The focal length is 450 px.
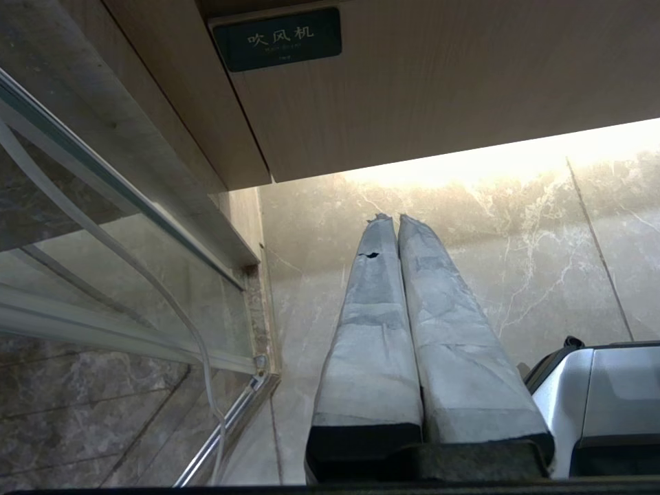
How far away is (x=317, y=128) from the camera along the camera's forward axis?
45.2cm

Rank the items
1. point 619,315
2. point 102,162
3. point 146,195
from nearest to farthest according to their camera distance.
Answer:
point 102,162 < point 146,195 < point 619,315

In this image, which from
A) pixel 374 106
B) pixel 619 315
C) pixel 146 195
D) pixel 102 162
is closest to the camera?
pixel 102 162

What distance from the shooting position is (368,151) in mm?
521

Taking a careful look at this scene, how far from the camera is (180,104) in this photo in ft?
1.23

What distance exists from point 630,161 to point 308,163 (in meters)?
0.65

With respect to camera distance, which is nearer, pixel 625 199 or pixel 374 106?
pixel 374 106

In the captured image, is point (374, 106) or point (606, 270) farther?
point (606, 270)

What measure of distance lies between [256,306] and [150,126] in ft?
1.19

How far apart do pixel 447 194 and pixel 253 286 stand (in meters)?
0.39

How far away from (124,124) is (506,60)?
0.33 metres

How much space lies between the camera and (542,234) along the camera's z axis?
2.480ft

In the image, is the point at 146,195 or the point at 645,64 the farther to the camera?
the point at 645,64

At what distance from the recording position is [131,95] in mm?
289

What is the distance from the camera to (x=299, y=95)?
396mm

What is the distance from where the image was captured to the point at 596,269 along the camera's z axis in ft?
2.39

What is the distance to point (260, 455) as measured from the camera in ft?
2.00

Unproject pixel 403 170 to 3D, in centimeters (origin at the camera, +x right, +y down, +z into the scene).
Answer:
(13.6, -14.1, 80.9)

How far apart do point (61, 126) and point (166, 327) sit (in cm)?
15.5

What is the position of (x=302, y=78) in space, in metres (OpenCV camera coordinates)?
(-0.022, -0.142, 0.375)

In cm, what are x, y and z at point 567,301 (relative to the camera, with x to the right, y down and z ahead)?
(40.0, 9.0, 71.5)

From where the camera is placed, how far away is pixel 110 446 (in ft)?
1.83

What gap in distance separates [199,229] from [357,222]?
0.34 m
